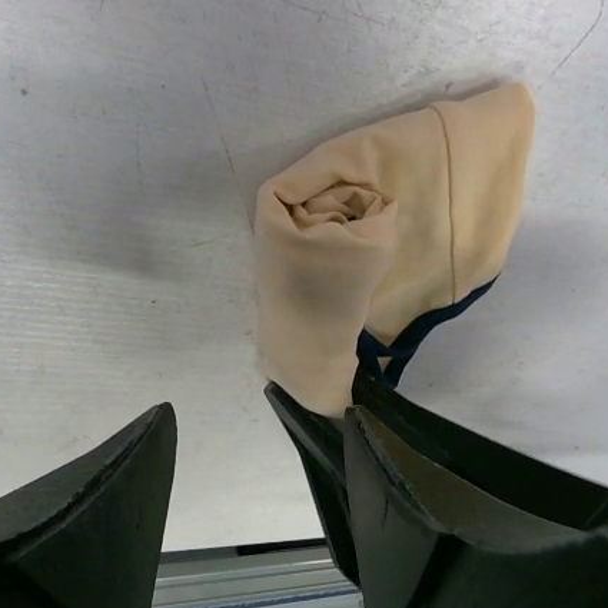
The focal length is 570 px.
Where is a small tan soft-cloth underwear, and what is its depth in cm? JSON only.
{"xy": [392, 221], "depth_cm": 14.9}
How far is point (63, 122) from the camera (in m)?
0.133
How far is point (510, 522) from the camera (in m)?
0.073
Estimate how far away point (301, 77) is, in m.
0.139
